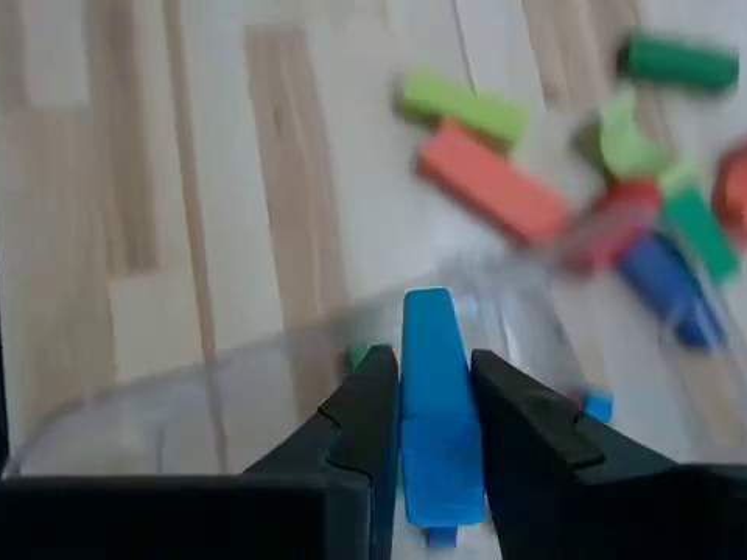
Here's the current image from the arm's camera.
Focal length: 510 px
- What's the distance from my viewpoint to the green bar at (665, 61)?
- Around 12.3 in.
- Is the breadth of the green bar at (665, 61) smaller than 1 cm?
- No.
